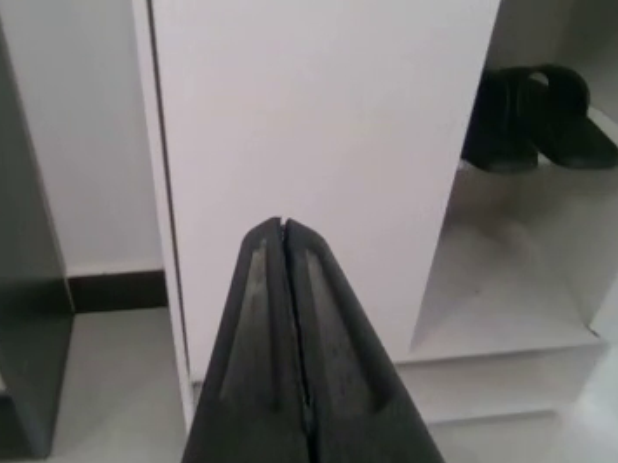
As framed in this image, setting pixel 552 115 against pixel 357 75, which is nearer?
pixel 357 75

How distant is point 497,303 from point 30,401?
60.0 cm

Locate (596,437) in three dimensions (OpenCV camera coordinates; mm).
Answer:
(379, 277, 793)

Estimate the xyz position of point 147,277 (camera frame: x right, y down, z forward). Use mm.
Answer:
(-263, 75, 896)

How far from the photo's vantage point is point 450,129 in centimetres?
52.2

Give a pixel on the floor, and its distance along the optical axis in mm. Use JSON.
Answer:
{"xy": [117, 378], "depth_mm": 806}

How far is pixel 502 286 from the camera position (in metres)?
0.80

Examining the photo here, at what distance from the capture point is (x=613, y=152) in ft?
2.03

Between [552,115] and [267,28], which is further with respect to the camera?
[552,115]

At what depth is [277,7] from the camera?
42.9cm

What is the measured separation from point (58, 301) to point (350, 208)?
0.50 meters

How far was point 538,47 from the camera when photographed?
2.649ft

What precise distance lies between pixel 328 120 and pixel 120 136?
37.8 centimetres

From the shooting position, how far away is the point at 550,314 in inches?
29.90

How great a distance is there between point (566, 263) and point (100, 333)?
27.16 inches

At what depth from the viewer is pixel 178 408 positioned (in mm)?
769

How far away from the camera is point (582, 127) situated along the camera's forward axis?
2.152 feet

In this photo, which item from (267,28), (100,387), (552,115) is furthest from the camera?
(100,387)
